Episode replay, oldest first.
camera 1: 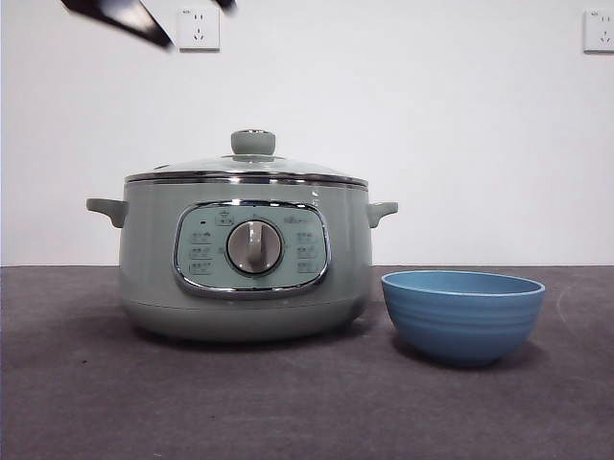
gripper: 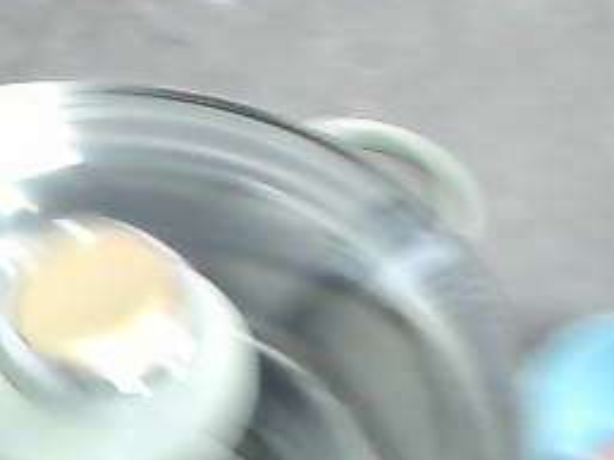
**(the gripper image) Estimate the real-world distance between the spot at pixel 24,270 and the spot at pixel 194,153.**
About 11.7 cm.

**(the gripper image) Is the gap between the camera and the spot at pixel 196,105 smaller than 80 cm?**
Yep.

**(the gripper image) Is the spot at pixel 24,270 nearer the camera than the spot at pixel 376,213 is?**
Yep.

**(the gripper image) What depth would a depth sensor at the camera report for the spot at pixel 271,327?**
About 37.9 cm.

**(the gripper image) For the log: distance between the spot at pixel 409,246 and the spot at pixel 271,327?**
About 6.2 cm.

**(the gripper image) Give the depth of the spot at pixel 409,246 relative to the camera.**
About 34.8 cm.

